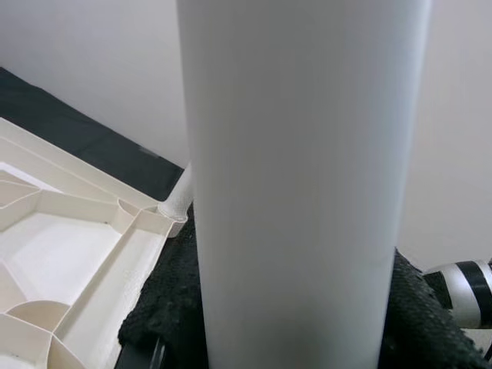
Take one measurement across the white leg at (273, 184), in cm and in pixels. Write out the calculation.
Actual size ~ 4.5 cm
Edges: (195, 184), (403, 184)
Apparent size = 403 - 195 = 208 px
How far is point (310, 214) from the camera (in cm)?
6.0
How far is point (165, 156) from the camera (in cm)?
85.0
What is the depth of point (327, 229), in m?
0.061
